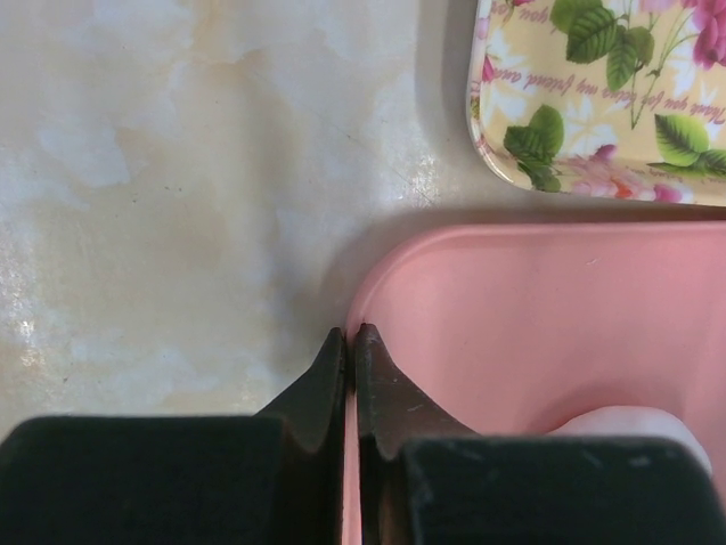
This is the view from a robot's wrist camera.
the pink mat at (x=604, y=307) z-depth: 175 mm
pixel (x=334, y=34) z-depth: 126 mm
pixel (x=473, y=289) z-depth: 158 mm
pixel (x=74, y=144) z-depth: 117 mm
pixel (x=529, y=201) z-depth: 156 mm
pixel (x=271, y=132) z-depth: 129 mm
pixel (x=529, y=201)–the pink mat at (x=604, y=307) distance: 51 mm
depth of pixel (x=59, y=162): 117 mm
